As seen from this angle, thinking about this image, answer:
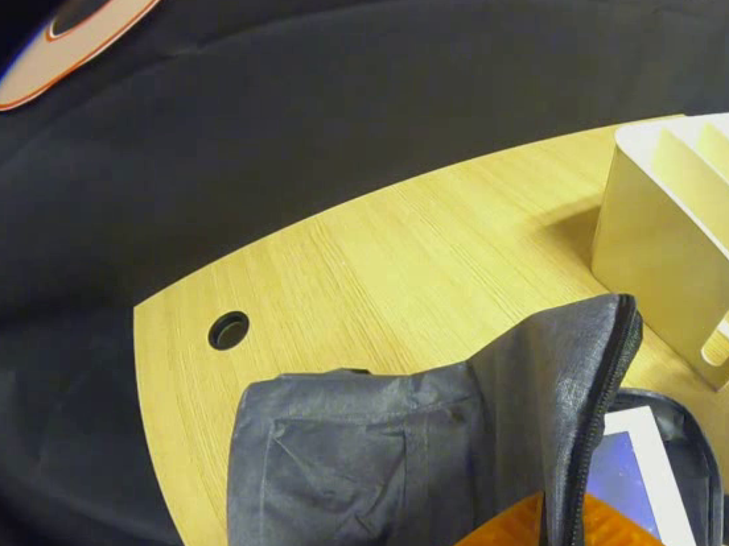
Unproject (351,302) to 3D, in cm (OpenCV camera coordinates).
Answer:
(-1.4, 3.6, 47.3)

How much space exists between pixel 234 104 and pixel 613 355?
47.6 cm

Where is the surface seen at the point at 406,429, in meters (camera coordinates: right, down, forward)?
(0.026, 0.138, 0.312)

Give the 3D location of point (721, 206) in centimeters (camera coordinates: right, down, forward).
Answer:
(32.8, -8.9, 29.3)

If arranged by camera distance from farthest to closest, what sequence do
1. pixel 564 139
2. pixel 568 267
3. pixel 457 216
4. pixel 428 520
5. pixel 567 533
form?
pixel 564 139
pixel 457 216
pixel 568 267
pixel 428 520
pixel 567 533

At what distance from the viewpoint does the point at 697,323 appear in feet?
0.947

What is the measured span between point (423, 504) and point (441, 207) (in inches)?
16.89

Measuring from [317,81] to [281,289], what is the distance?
0.279m

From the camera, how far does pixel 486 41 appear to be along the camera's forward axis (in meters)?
0.462

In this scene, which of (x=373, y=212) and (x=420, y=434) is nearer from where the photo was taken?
(x=420, y=434)

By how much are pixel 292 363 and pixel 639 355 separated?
0.358 m

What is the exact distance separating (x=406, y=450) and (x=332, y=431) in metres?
0.065

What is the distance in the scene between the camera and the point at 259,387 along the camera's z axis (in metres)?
0.377

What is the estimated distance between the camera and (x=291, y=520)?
0.901ft

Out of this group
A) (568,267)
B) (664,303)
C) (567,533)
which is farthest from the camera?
(568,267)

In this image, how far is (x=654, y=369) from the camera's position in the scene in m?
0.324

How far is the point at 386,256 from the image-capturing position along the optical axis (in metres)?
0.519

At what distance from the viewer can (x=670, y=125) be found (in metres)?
0.341

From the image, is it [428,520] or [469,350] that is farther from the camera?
[469,350]

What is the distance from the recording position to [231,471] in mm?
320

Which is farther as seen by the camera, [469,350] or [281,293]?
[281,293]

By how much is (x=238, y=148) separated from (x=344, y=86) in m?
0.146

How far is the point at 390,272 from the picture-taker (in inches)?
19.51
